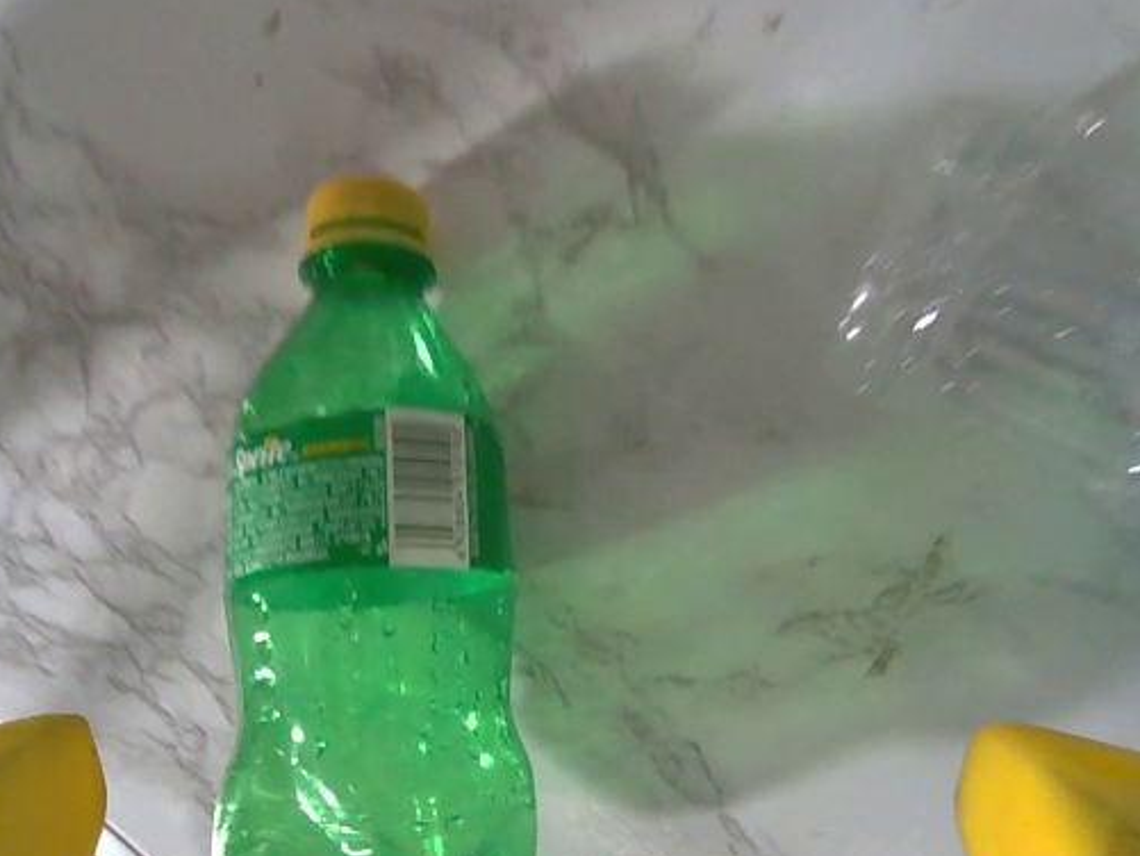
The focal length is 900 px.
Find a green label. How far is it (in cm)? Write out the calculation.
Position in the image: (372, 488)
Edges: (229, 497), (504, 485)
Apparent span = √((504 - 229)² + (497 - 485)²) = 275 px
True span ≈ 5.5 cm
Distance = focal length × true span / apparent span = 900 × 5.5 / 275 = 18.0 cm
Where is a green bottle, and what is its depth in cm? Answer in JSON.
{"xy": [376, 807], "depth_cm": 15.7}
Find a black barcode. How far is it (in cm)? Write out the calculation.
Position in the image: (426, 438)
Edges: (425, 410), (429, 564)
Apparent span = √((429 - 425)² + (564 - 410)²) = 154 px
True span ≈ 3.1 cm
Distance = focal length × true span / apparent span = 900 × 3.1 / 154 = 18.1 cm
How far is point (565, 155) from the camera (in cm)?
22.4
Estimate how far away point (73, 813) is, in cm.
9.0
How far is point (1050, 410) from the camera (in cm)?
19.1
